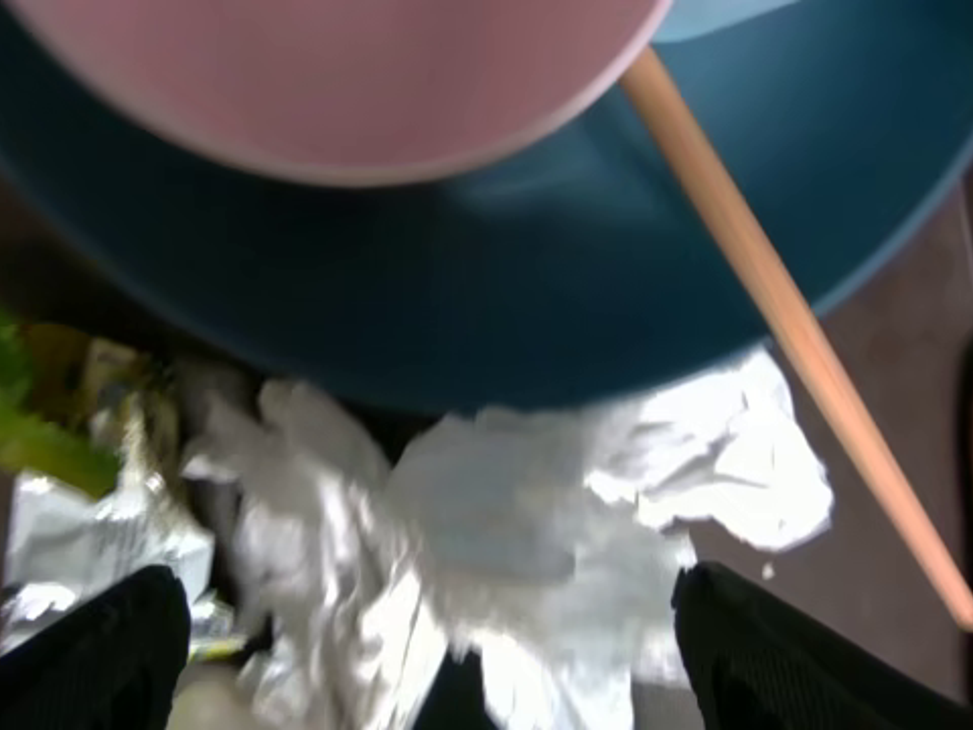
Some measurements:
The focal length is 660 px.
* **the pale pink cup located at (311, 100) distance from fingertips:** 0.068 m.
